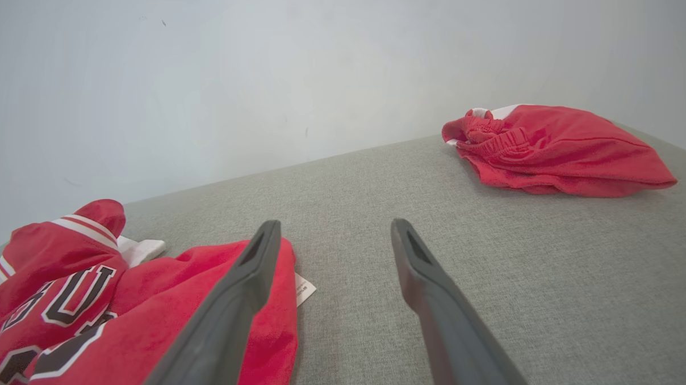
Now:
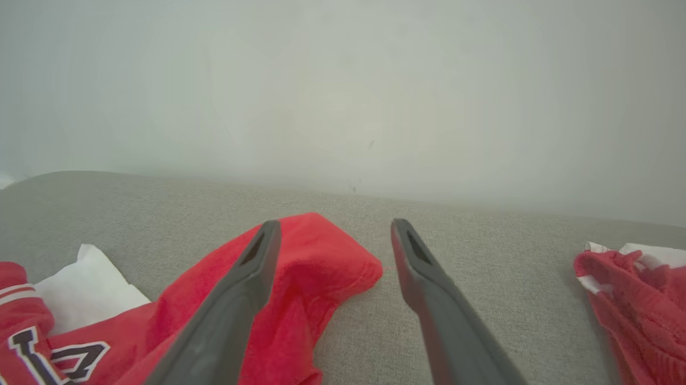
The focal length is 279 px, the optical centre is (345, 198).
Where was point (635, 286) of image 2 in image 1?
[463, 122]
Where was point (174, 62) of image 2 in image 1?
[156, 115]
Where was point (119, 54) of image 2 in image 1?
[112, 122]
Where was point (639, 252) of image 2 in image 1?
[472, 110]
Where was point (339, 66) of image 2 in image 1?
[277, 81]
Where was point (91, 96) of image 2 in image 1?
[94, 163]
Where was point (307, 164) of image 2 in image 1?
[277, 163]
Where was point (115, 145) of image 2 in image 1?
[121, 199]
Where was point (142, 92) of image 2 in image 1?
[135, 147]
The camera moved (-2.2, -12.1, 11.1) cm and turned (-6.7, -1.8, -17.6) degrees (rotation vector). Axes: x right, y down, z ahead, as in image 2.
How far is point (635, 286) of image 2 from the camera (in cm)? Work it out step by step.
In image 1: (463, 122)
Lens distortion: too large to triangulate
Depth ≈ 15.9 cm
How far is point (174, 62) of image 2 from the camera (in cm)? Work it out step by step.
In image 1: (156, 115)
Lens distortion: small
Corrected for the turn = (156, 115) rotated by (6.7, 1.8, 17.6) degrees = (198, 26)
Parallax in y = 26 − 62 = -36 px
Pixels from centre = 26 − 198 = -172 px
Depth = (focal length × move down − pixels from centre × move ahead) / parallax = (279 × (-12.1) − (-172) × 11.1) / (-36) = (-3375.9 − (-1909.2)) / (-36) = -1466.7 / (-36) = 40.7 cm
